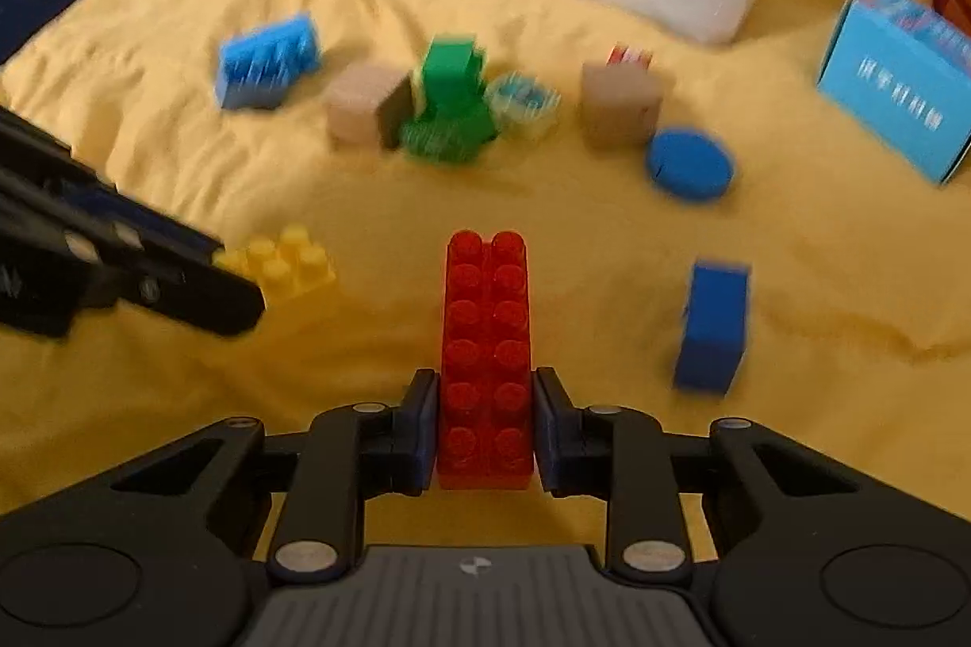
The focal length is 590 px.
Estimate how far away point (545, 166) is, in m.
0.244
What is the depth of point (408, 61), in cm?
28.4
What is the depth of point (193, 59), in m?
0.282
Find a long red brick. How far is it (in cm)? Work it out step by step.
Location: (487, 356)
Edges: (440, 360), (532, 359)
Apparent size = √((532 - 440)² + (360 - 359)²) = 92 px
Real size ≈ 2.0 cm
Depth = focal length × real size / apparent size = 590 × 2.0 / 92 = 12.8 cm
